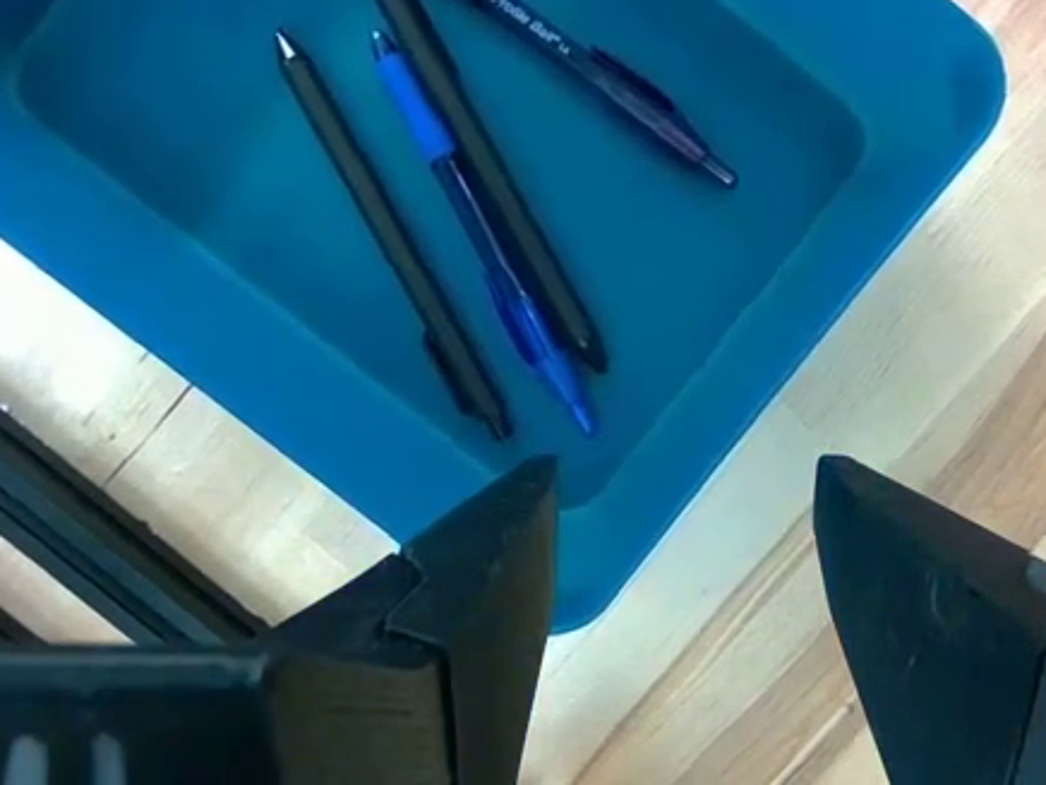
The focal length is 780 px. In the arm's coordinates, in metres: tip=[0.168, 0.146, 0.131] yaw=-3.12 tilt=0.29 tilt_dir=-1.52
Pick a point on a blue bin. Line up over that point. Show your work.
Blue bin: pixel (73, 90)
Going straight down, the gripper lands at: (666, 393)
Offset right in the image: about -0.191 m
Offset up in the image: about 0.099 m
Image right, in the arm's axes = (cos(yaw), sin(yaw)) = (cos(-3.12), sin(-3.12)) = (-1.000, -0.022)
Image up, in the arm's axes = (-sin(yaw), cos(yaw)) = (0.022, -1.000)
Move = offset right * image right + offset up * image up = -0.191 * (-1.000, -0.022) + 0.099 * (0.022, -1.000) = (0.193, -0.095) m
New position = tip + move = (0.168, 0.146) + (0.193, -0.095) = (0.361, 0.051) m
Length of the move = sqrt(0.193^2 + (-0.095)^2) = 0.215 m
Lined up already (within 0.02 m)? 0.215 >= 0.02, so no
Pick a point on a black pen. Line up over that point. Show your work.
Black pen: pixel (445, 339)
Going straight down, the gripper lands at: (666, 393)
Offset right in the image: about -0.071 m
Offset up in the image: about 0.018 m
Image right, in the arm's axes = (cos(yaw), sin(yaw)) = (cos(-3.12), sin(-3.12)) = (-1.000, -0.022)
Image up, in the arm's axes = (-sin(yaw), cos(yaw)) = (0.022, -1.000)
Move = offset right * image right + offset up * image up = -0.071 * (-1.000, -0.022) + 0.018 * (0.022, -1.000) = (0.071, -0.016) m
New position = tip + move = (0.168, 0.146) + (0.071, -0.016) = (0.239, 0.130) m
Length of the move = sqrt(0.071^2 + (-0.016)^2) = 0.073 m
Lined up already (within 0.02 m)? 0.073 >= 0.02, so no
